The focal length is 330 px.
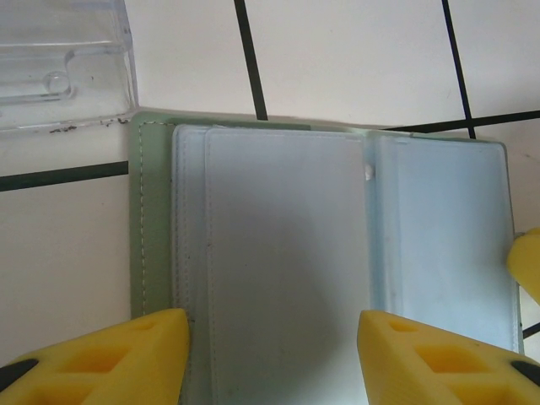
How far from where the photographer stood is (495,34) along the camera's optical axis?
161 millimetres

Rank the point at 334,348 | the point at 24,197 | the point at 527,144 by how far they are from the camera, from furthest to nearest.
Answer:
the point at 527,144, the point at 334,348, the point at 24,197

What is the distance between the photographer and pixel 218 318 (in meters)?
0.098

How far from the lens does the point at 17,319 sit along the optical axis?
0.087 metres

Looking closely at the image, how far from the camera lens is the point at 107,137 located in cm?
9.8

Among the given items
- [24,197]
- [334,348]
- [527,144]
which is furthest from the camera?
[527,144]

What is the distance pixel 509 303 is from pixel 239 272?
122mm

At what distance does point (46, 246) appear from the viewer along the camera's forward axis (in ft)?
0.296

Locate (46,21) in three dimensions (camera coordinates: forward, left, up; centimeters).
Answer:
(9.4, 6.3, 5.2)

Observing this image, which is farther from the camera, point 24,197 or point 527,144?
point 527,144

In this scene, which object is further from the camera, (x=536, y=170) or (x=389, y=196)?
(x=536, y=170)

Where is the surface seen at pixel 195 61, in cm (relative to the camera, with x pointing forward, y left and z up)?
(10.8, 2.4, 4.7)

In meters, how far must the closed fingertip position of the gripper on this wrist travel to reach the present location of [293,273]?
0.019

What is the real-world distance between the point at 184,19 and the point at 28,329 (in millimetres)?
102

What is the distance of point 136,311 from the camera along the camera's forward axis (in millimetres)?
96

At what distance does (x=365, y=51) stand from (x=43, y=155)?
120 mm

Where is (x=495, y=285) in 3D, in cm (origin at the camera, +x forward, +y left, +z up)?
(13.9, -9.6, -3.4)

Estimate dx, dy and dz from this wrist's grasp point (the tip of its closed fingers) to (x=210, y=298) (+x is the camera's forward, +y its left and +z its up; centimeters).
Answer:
(0.4, 1.8, 0.7)

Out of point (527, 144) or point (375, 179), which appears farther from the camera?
point (527, 144)

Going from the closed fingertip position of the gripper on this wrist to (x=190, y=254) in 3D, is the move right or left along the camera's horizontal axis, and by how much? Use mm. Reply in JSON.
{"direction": "left", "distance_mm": 24}

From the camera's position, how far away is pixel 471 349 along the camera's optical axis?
2.70 inches

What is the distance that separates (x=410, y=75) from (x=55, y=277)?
0.149 metres

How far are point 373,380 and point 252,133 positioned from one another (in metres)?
0.077

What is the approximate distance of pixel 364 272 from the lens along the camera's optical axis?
0.117 metres

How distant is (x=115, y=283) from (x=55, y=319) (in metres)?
0.017

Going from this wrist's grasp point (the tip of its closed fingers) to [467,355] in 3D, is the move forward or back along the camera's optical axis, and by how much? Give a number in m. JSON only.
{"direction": "back", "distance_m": 0.025}

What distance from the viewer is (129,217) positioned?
0.098 meters
